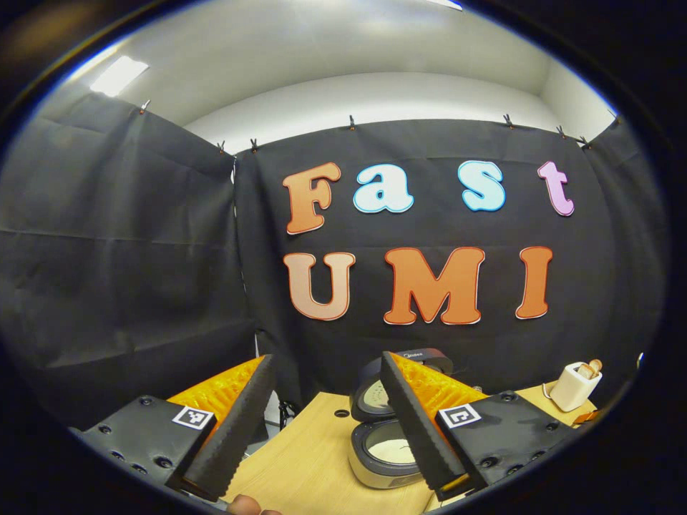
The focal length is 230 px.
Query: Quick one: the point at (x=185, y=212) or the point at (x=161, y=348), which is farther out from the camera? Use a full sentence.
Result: Between the point at (x=161, y=348) and the point at (x=185, y=212), the object deeper in the scene is the point at (x=185, y=212).
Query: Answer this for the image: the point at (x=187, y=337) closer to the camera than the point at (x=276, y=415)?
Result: yes
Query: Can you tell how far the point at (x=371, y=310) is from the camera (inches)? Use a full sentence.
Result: The point at (x=371, y=310) appears at a camera distance of 31.9 inches.
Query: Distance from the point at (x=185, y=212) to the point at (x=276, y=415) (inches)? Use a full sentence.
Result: As the crow flies, the point at (x=276, y=415) to the point at (x=185, y=212) is 50.0 inches.
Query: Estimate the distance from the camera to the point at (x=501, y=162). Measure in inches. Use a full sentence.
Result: The distance between the lens and the point at (x=501, y=162) is 26.8 inches.
